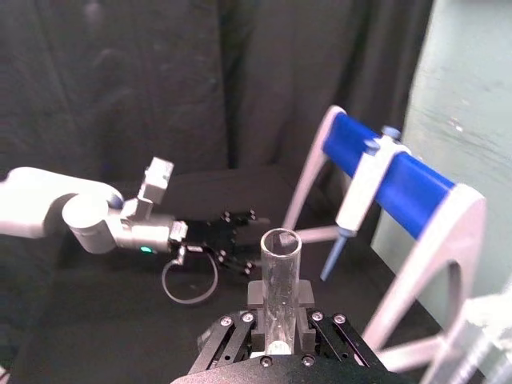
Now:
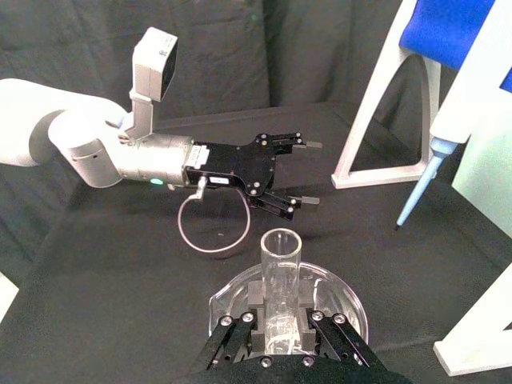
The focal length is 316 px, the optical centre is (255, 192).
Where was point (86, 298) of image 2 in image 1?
[86, 345]
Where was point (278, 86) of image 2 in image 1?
[235, 152]
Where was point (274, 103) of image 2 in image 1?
[233, 164]
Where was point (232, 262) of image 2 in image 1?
[203, 310]
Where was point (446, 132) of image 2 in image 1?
[345, 222]
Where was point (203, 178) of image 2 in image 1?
[183, 247]
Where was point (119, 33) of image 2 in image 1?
[101, 108]
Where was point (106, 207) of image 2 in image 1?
[93, 264]
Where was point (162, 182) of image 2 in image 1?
[150, 249]
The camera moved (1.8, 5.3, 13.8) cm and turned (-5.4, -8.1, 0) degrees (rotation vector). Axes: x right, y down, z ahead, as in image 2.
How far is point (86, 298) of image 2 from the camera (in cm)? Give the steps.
Match in image 1: (86, 345)
Lens distortion: small
With the camera's turn undone = (86, 345) rotated by (5.4, 8.1, 0) degrees = (145, 302)
Shift in x = 145 − 86 = 59 px
Pixels from centre = 145 − 255 = -110 px
Depth = (focal length × move right − pixels from centre × move ahead) / shift = (316 × 1.8 − (-110) × 13.8) / 59 = (568.8 − (-1518)) / 59 = 2086.8 / 59 = 35.4 cm
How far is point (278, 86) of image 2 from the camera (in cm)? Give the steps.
Match in image 1: (235, 152)
Lens distortion: small
With the camera's turn undone = (235, 152) rotated by (5.4, 8.1, 0) degrees = (280, 121)
Shift in y = 121 − 86 = 35 px
Pixels from centre = 121 − 192 = -71 px
Depth = (focal length × move down − pixels from centre × move ahead) / shift = (316 × 5.3 − (-71) × 13.8) / 35 = (1674.8 − (-979.8)) / 35 = 2654.6 / 35 = 75.8 cm
